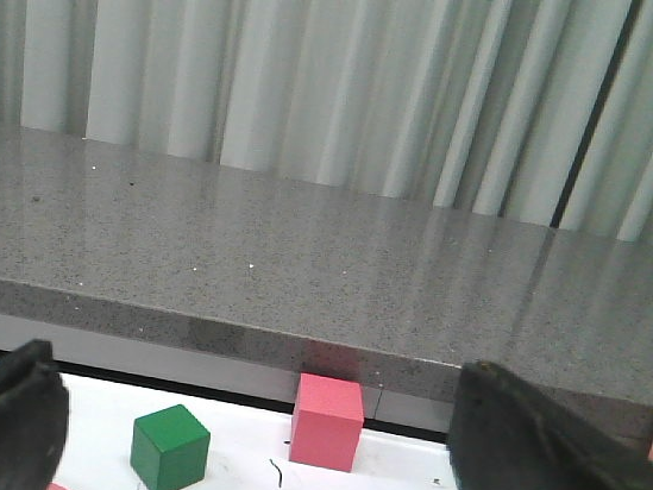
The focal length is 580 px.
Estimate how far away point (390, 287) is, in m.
0.739
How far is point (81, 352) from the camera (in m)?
0.617
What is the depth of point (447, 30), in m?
1.065
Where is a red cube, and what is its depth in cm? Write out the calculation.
Position in the image: (328, 415)
Edge pixels: (319, 465), (335, 379)
Apparent span = sqrt((335 - 319)^2 + (465 - 379)^2) = 87 px
Actual span ≈ 8.1 cm
Depth = focal length * actual span / apparent span = 580 * 8.1 / 87 = 54.0 cm
